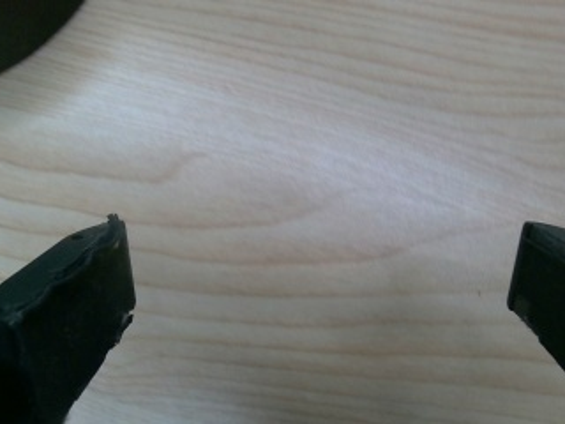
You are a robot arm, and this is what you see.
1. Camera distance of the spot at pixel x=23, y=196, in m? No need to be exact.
0.13 meters
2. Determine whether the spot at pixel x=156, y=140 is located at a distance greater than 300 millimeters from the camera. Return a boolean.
false
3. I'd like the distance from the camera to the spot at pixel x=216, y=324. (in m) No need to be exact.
0.13 meters
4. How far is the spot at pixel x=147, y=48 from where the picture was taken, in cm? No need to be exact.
14 centimeters
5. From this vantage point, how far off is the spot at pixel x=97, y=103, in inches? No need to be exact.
5 inches
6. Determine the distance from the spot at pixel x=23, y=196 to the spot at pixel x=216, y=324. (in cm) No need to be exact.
8 centimeters
